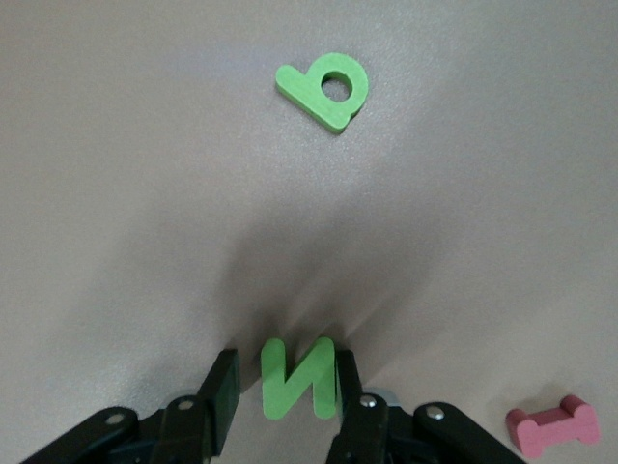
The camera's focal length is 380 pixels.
Seen from the camera, the surface at (x=80, y=31) lies at a depth of 14.0 centimetres.
Seen from the camera, the surface at (x=336, y=445) lies at a depth of 8.9 centimetres.
Seen from the camera, the surface at (x=132, y=214) lies at a depth of 14.7 centimetres.
Seen from the camera, the surface at (x=157, y=275) lies at a depth of 15.0 centimetres.
Seen from the camera, the surface at (x=132, y=88) lies at a depth of 14.2 centimetres.
Seen from the camera, the surface at (x=574, y=159) lies at a depth of 14.6 centimetres.
